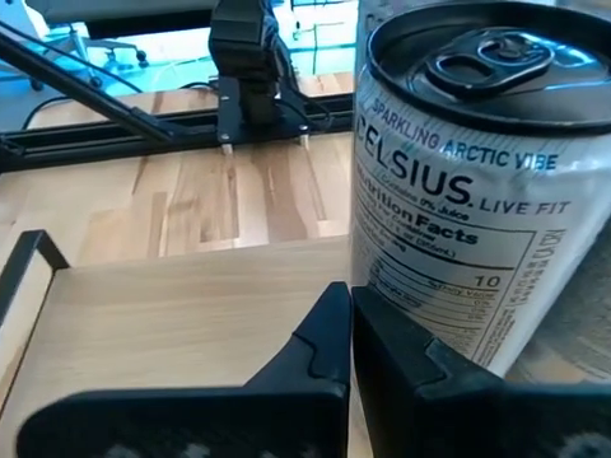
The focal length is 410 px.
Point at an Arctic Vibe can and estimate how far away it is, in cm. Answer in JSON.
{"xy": [511, 103], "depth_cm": 7.7}
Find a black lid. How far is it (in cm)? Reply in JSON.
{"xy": [517, 68], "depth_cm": 8.4}
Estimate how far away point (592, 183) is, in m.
0.08
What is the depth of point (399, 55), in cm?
8.9
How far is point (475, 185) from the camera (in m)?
0.08
